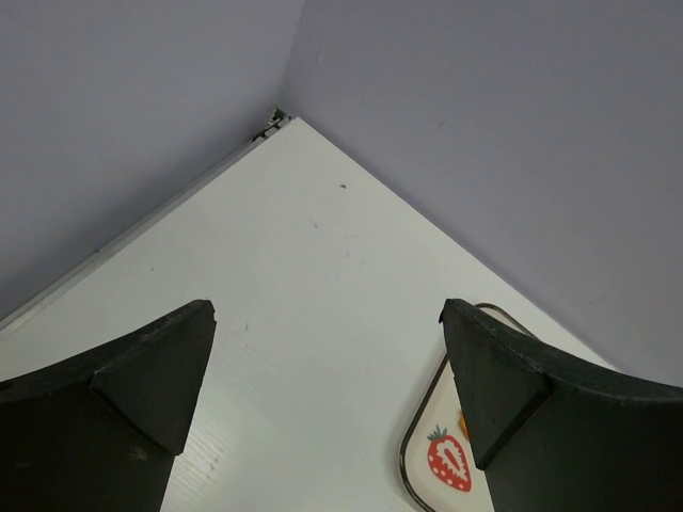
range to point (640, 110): 377 mm.
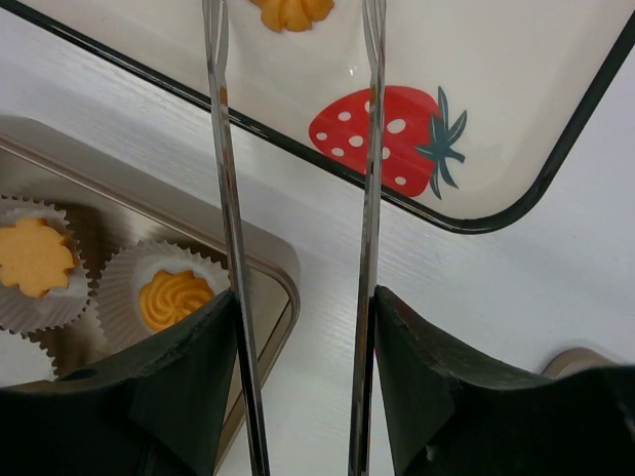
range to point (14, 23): 199 mm.
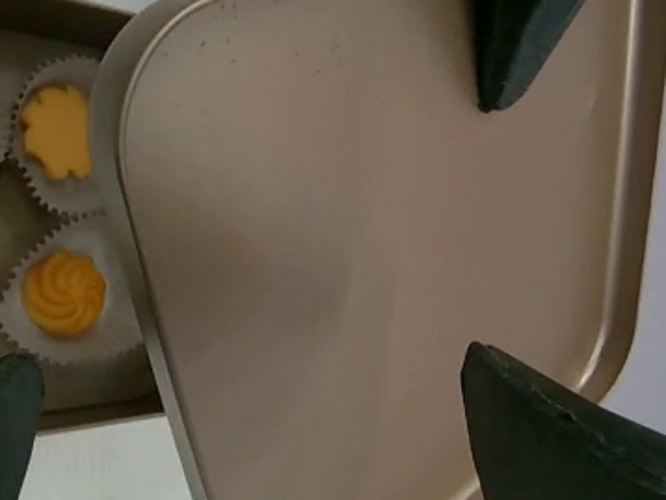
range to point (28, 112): 328 mm.
